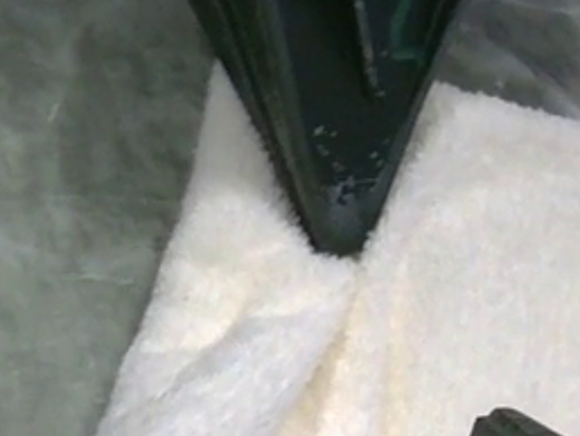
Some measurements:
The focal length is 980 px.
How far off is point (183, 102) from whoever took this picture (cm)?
It's 27.6 cm away.
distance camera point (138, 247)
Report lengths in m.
Roughly 0.249 m from the viewpoint.
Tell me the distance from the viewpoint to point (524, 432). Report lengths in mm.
Estimated at 125 mm.
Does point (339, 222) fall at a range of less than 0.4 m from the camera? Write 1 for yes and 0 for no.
1
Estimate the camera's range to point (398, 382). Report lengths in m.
0.224 m or so.
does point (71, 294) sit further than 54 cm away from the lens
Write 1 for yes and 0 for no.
0
